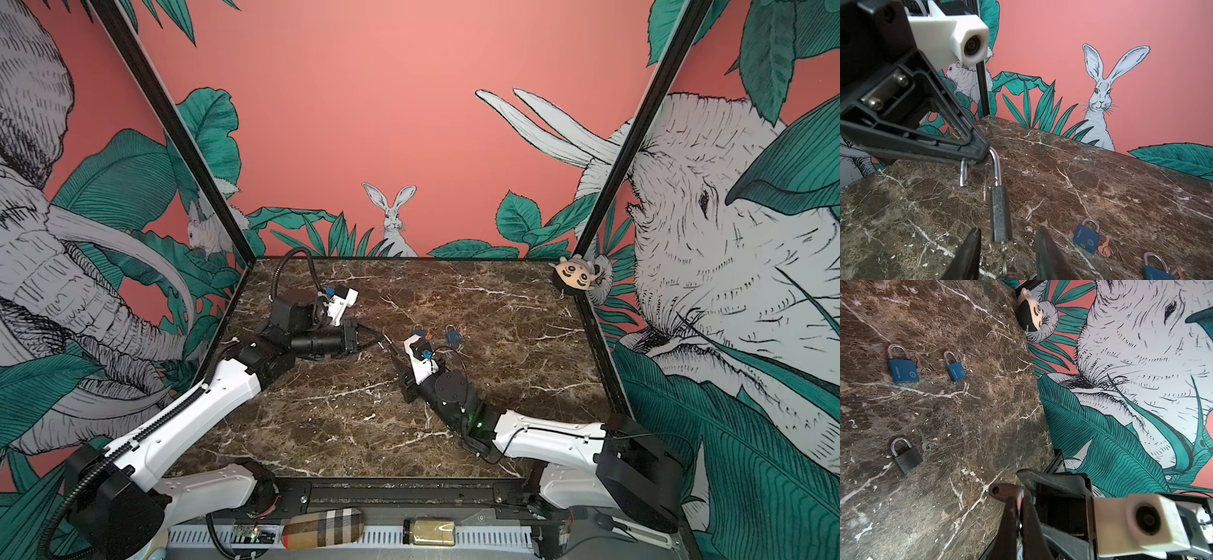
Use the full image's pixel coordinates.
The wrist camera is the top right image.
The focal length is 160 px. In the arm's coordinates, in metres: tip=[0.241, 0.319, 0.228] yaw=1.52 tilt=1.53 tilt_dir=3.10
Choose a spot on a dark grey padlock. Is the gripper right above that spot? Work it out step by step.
Dark grey padlock: pixel (1000, 216)
Where the gripper would land: (1005, 235)
Offset right in the picture ~ -0.002 m
Offset up in the picture ~ 0.003 m
Picture right, in the arm's axes = (cos(yaw), sin(yaw)) = (cos(1.52), sin(1.52)) = (0.051, 0.999)
Picture up, in the arm's axes = (-sin(yaw), cos(yaw)) = (-0.999, 0.051)
Move = offset right * picture right + offset up * picture up = -0.002 * (0.051, 0.999) + 0.003 * (-0.999, 0.051) = (-0.003, -0.002) m
Target = tip + move = (0.241, 0.319) + (-0.003, -0.002) = (0.238, 0.317) m
Distance to move = sqrt((-0.003)**2 + (-0.002)**2) = 0.004 m
Lined up (within 0.02 m)? 0.004 < 0.02, so yes
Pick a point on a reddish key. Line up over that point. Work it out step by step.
Reddish key: pixel (1104, 247)
Where the gripper would land: (1005, 235)
Offset right in the picture ~ 0.166 m
Offset up in the picture ~ 0.104 m (measured parallel to the ground, though from here the point appears below the landing spot)
Picture right, in the arm's axes = (cos(yaw), sin(yaw)) = (cos(1.52), sin(1.52)) = (0.051, 0.999)
Picture up, in the arm's axes = (-sin(yaw), cos(yaw)) = (-0.999, 0.051)
Move = offset right * picture right + offset up * picture up = 0.166 * (0.051, 0.999) + 0.104 * (-0.999, 0.051) = (-0.095, 0.171) m
Target = tip + move = (0.241, 0.319) + (-0.095, 0.171) = (0.146, 0.490) m
Distance to move = sqrt((-0.095)**2 + 0.171**2) = 0.196 m
Lined up before the move (within 0.02 m)? 0.196 >= 0.02, so no
